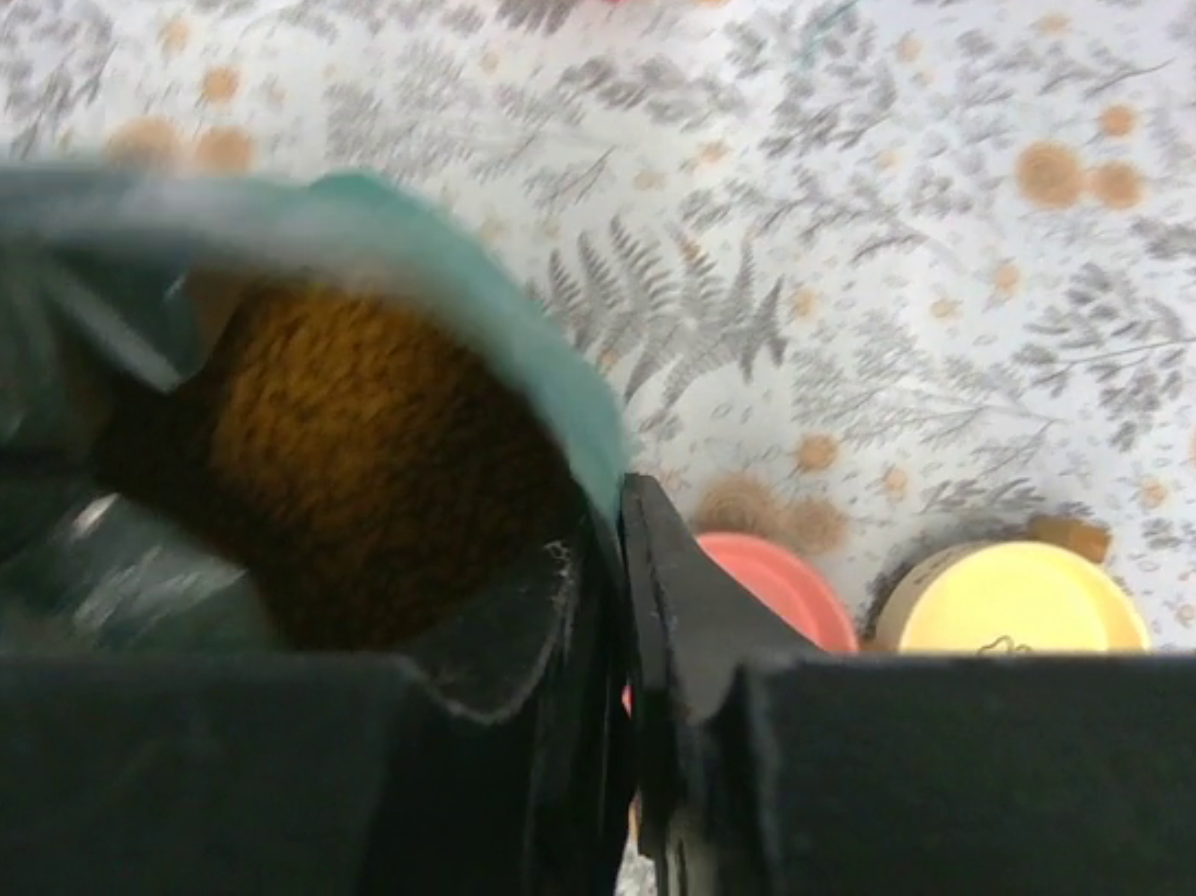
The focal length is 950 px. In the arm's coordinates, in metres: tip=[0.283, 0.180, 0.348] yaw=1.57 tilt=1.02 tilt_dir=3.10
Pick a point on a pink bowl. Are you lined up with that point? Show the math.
Pink bowl: at (785, 577)
Spot straight below the gripper: (583, 511)
Gap right in the image ≈ 0.095 m
Gap up in the image ≈ -0.031 m
Image right, in the arm's axes = (cos(yaw), sin(yaw)) = (cos(1.57), sin(1.57)) = (0.001, 1.000)
Image up, in the arm's axes = (-sin(yaw), cos(yaw)) = (-1.000, 0.001)
Move = gap right * image right + gap up * image up = 0.095 * (0.001, 1.000) + (-0.031) * (-1.000, 0.001) = (0.031, 0.095) m
New position = tip + move = (0.283, 0.180) + (0.031, 0.095) = (0.314, 0.275) m
Length of the move = sqrt(0.031^2 + 0.095^2) = 0.100 m
Lined up (within 0.02 m)? 0.100 >= 0.02, so no
